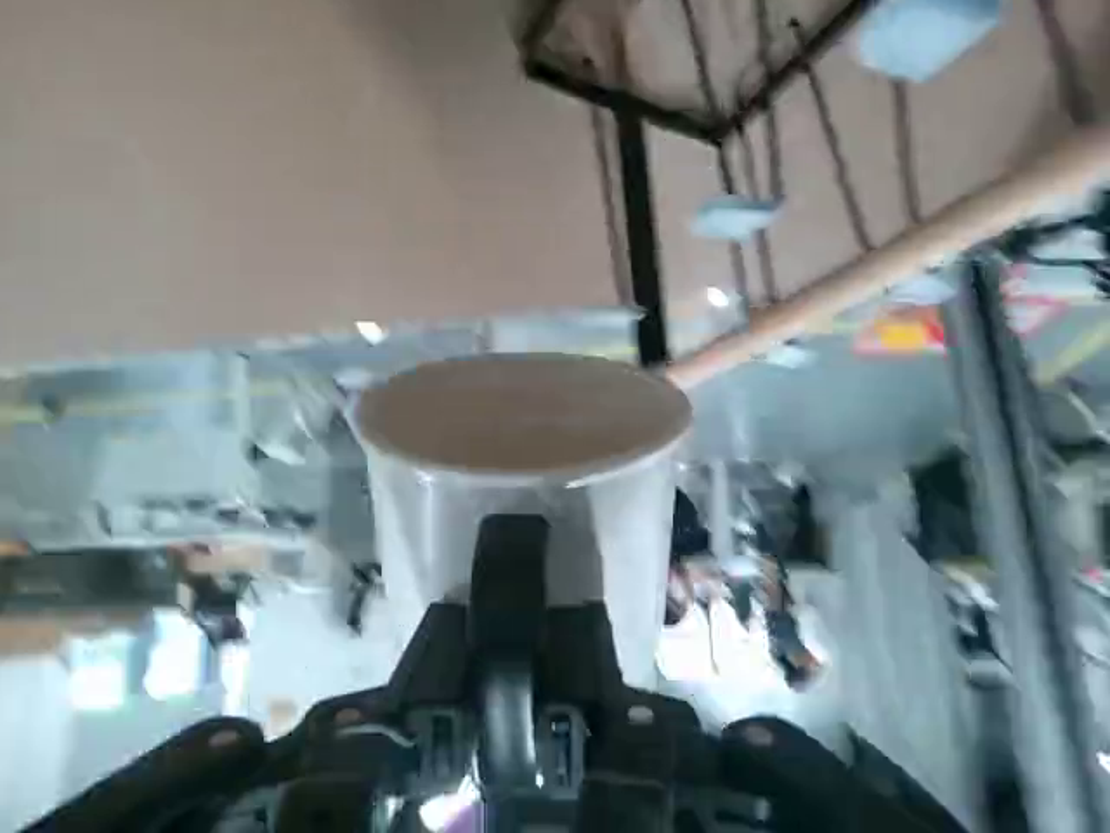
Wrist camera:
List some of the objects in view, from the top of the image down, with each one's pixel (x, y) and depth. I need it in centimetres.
black metal rack: [630, 111]; 36.2 cm
light blue block: [722, 217]; 20.0 cm
grey metal pole: [1065, 788]; 45.3 cm

